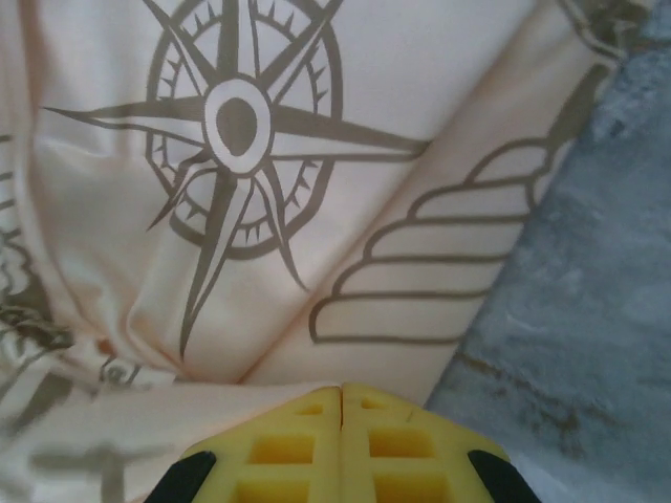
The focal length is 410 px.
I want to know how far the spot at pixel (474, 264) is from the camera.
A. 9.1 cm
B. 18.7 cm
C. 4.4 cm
A
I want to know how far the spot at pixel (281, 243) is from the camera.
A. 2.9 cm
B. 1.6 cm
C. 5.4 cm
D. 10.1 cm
D
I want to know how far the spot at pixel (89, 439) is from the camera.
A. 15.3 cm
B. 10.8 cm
B
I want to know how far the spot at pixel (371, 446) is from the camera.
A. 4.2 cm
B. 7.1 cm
B
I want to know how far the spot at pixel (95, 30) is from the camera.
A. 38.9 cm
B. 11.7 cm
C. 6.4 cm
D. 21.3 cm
B
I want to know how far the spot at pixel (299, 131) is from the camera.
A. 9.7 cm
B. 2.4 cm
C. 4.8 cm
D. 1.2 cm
A
